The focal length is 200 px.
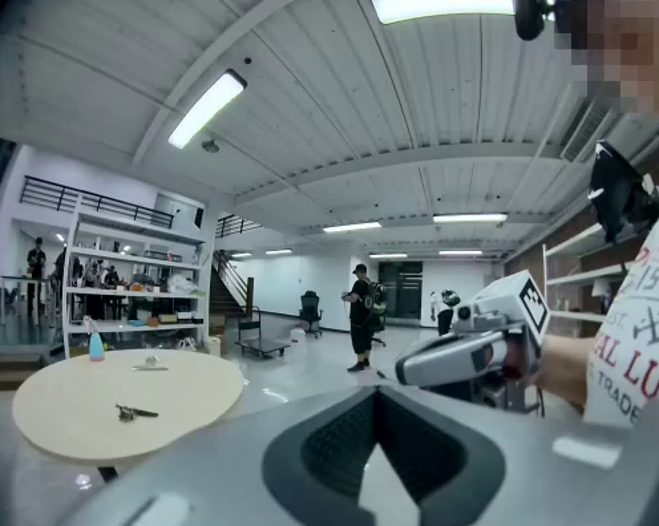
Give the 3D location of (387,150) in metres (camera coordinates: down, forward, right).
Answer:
(-1.104, 1.781, 0.519)

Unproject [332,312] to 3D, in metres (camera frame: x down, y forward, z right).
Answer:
(1.131, 4.479, 0.058)

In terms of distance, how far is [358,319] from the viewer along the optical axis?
2200 mm

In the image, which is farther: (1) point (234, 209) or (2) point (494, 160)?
(1) point (234, 209)

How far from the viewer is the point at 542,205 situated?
180.5 centimetres

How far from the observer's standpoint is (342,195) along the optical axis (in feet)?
9.133

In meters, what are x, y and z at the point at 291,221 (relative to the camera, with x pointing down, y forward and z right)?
(-0.818, 3.963, -0.745)

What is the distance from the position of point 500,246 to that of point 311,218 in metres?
3.957

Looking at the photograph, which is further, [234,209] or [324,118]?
[234,209]

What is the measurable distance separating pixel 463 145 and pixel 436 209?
4.661 ft

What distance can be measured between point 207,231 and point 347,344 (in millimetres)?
2932

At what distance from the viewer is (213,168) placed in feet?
7.603

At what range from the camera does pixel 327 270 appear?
4.586 meters

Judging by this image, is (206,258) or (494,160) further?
(206,258)

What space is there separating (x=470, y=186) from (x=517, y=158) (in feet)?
2.670

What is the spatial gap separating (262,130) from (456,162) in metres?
1.773

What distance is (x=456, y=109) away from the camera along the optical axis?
3.643ft

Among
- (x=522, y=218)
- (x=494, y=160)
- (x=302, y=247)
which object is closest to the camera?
(x=494, y=160)

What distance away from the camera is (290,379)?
6.808 feet

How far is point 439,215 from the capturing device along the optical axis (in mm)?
2328

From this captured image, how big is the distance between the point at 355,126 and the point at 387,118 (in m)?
0.280

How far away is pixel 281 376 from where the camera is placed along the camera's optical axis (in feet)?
7.019

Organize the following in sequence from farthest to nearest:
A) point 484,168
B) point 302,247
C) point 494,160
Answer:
point 302,247 > point 484,168 > point 494,160
